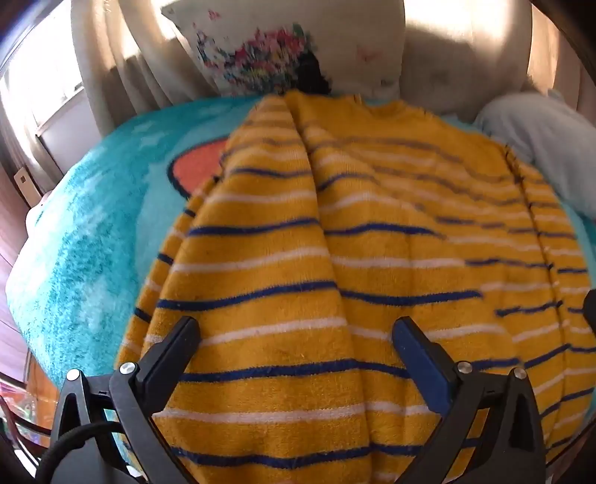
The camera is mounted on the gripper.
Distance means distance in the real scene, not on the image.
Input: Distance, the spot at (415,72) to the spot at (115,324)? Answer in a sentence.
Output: The distance separating the spot at (415,72) and the spot at (115,324) is roughly 0.569 m.
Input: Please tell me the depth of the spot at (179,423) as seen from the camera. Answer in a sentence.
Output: The range from the camera to the spot at (179,423) is 0.081 m.
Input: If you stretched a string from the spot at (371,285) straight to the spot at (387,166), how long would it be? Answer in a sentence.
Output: A straight line from the spot at (371,285) to the spot at (387,166) would be 0.113 m long.
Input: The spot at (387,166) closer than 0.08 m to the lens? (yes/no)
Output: No
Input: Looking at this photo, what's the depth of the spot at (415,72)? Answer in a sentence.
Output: The distance between the lens and the spot at (415,72) is 0.296 m.
